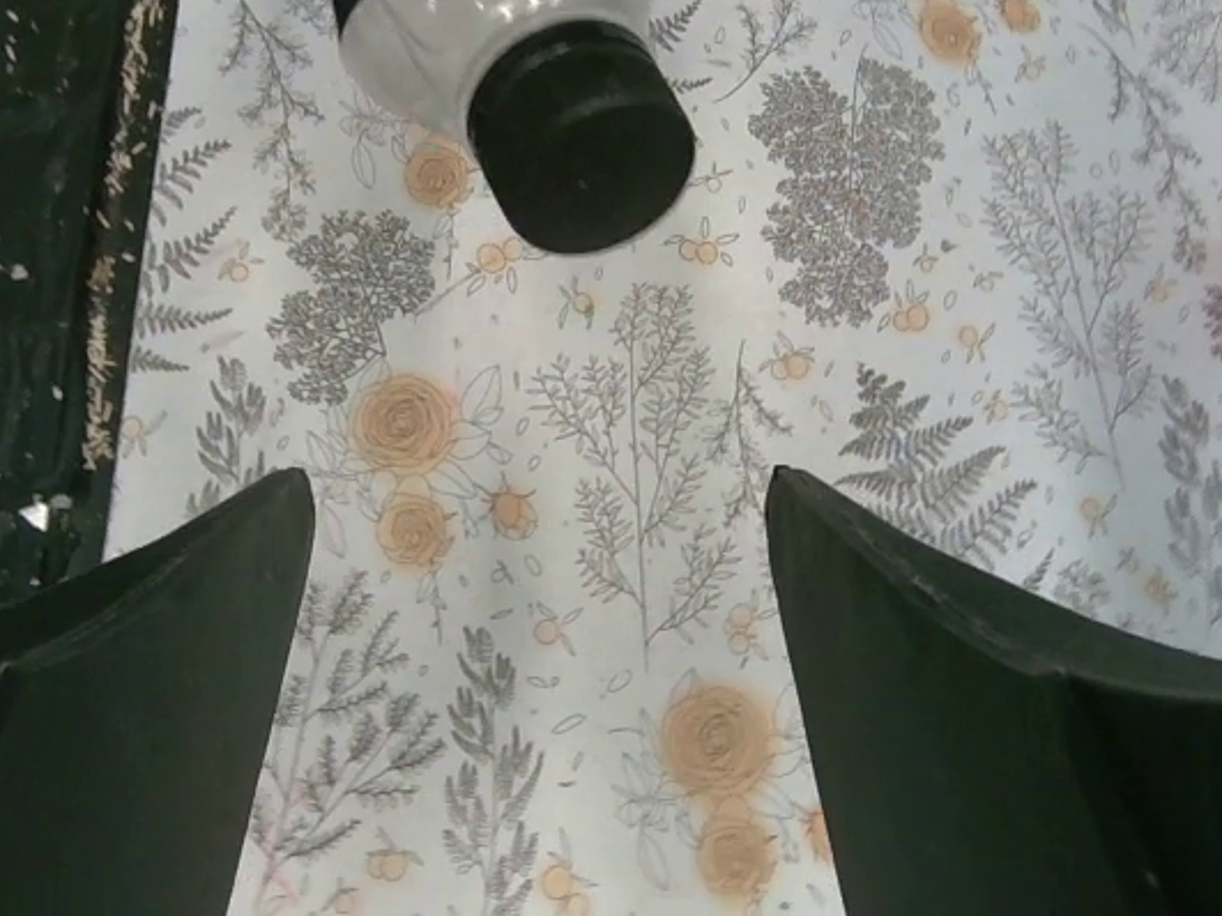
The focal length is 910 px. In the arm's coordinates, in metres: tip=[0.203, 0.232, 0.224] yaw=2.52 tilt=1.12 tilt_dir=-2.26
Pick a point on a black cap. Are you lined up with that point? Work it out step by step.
Black cap: at (581, 132)
Where the gripper would land if lowered straight down: (480, 550)
Error right in the picture: about 0.001 m
Error up in the picture: about 0.042 m
Picture right, in the arm's axes = (cos(yaw), sin(yaw)) = (cos(2.52), sin(2.52)) = (-0.813, 0.582)
Picture up, in the arm's axes = (-sin(yaw), cos(yaw)) = (-0.582, -0.813)
Move = error right * picture right + error up * picture up = 0.001 * (-0.813, 0.582) + 0.042 * (-0.582, -0.813) = (-0.025, -0.034) m
Goal = tip + move = (0.203, 0.232) + (-0.025, -0.034) = (0.178, 0.198) m
Length of the move = sqrt((-0.025)^2 + (-0.034)^2) = 0.042 m
Lined up (within 0.02 m)? 0.042 >= 0.02, so no
